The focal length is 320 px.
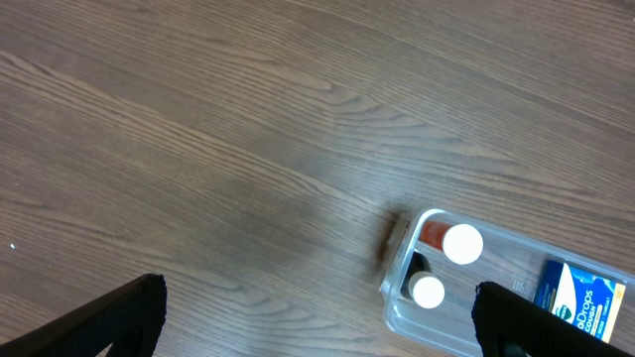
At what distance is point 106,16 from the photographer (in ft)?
1.361

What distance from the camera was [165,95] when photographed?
41.3 cm

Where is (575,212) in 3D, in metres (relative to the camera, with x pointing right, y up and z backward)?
(0.341, -0.044, -0.423)

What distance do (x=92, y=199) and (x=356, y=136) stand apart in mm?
347

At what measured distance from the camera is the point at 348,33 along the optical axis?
0.422 m

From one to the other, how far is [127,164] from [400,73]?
37.2cm

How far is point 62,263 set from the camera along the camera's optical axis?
40.4 centimetres

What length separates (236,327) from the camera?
0.407m

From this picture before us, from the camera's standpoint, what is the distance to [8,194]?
1.331 ft

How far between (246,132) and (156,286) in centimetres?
34.0

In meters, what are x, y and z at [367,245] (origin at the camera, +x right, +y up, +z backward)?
(0.062, -0.085, -0.414)

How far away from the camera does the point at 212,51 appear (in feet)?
1.367

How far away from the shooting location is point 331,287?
41.2cm

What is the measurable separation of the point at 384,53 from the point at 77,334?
0.432 metres

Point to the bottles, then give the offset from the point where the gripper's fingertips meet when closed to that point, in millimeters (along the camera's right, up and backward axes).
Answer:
[463, 243], offset (126, -22, -182)
